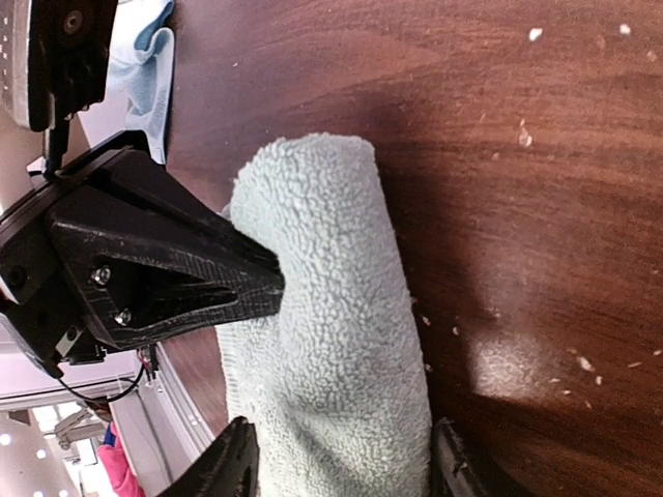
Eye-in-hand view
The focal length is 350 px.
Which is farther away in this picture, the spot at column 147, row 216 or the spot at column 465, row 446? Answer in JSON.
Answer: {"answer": "spot at column 147, row 216"}
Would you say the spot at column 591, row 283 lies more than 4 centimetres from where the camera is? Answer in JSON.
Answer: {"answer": true}
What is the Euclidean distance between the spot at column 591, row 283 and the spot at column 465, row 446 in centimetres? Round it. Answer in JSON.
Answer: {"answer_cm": 5}
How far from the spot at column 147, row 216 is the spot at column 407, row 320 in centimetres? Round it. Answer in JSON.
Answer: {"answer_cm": 8}
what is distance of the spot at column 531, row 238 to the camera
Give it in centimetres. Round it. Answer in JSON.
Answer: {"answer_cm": 7}
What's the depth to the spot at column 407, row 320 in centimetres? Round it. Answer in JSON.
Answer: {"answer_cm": 8}
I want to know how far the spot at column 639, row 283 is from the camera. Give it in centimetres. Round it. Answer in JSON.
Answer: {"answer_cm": 5}
